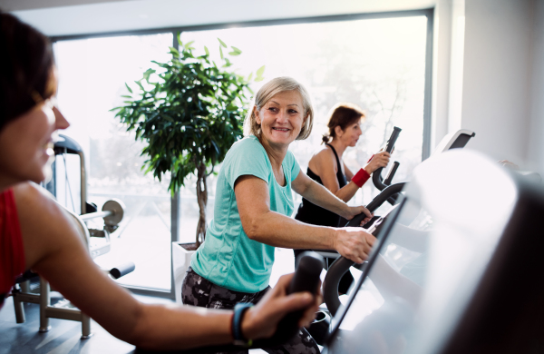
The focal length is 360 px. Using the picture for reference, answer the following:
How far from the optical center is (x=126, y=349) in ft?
7.84

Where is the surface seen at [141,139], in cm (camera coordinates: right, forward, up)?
(-91, 250, 26)

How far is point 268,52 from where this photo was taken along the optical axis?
3107 millimetres

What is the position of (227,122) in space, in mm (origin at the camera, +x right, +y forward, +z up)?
(-308, 2441, 377)

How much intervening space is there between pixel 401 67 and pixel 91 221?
2939mm

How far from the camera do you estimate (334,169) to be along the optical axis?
2182 mm

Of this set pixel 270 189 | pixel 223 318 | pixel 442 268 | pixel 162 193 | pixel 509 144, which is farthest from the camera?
pixel 162 193

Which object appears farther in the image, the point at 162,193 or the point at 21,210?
the point at 162,193

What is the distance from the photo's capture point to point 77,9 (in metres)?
2.92

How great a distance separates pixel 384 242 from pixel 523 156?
2.12 meters

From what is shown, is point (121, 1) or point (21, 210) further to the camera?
point (121, 1)

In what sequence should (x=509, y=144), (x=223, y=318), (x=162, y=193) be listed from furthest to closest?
(x=162, y=193) > (x=509, y=144) > (x=223, y=318)

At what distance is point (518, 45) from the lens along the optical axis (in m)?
2.25

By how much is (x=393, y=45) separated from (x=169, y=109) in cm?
187

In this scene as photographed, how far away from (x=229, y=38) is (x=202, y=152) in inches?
51.0

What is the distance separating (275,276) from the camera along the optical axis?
9.80 ft

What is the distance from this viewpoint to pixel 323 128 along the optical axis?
10.0 feet

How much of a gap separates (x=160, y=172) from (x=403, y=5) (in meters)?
2.22

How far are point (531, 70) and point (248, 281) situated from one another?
87.7 inches

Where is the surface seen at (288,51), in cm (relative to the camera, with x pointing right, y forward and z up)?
(15, 308, 109)

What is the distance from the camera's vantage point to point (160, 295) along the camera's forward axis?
3291 mm

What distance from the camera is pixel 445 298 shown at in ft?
1.65

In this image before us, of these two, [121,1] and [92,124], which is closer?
[121,1]
